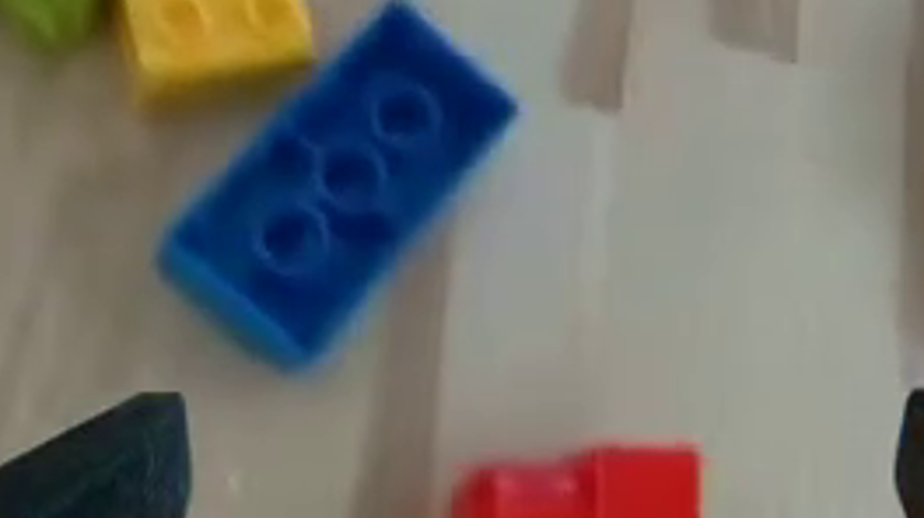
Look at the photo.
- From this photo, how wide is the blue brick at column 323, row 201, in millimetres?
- Roughly 32 millimetres.
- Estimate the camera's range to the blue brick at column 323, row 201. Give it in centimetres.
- About 19.6 centimetres.
